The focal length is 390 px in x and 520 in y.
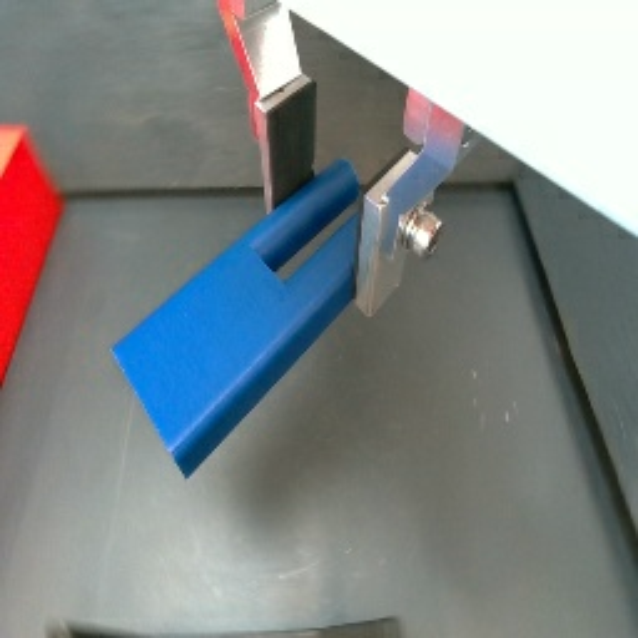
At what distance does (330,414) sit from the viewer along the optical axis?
21.4 cm

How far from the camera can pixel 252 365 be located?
11.3 centimetres

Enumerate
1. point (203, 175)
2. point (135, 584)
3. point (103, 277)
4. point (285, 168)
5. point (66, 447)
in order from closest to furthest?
1. point (285, 168)
2. point (135, 584)
3. point (66, 447)
4. point (103, 277)
5. point (203, 175)

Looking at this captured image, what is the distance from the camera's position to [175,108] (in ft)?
0.874

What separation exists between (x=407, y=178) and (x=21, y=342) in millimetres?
242

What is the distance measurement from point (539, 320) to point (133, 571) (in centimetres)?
24.9

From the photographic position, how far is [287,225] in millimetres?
141

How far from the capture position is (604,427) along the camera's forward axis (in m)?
0.197

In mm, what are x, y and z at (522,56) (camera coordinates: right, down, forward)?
(33, -31, 60)

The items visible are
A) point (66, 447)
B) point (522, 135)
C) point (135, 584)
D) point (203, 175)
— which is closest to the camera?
point (522, 135)

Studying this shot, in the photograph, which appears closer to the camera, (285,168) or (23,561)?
(285,168)

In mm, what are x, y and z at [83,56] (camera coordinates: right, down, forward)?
(-154, -133, 260)

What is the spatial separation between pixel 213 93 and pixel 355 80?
3.82 inches

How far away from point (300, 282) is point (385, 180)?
1.44 inches

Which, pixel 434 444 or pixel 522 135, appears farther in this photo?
pixel 434 444

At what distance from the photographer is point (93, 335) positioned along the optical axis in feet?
0.773

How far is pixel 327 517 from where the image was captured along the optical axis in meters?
0.191

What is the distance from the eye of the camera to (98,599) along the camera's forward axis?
6.95 inches

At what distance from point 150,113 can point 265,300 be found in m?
0.201

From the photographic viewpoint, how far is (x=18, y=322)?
236 millimetres

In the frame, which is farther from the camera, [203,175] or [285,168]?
[203,175]

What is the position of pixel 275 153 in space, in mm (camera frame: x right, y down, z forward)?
(-12, -43, 134)

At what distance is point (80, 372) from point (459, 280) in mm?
236
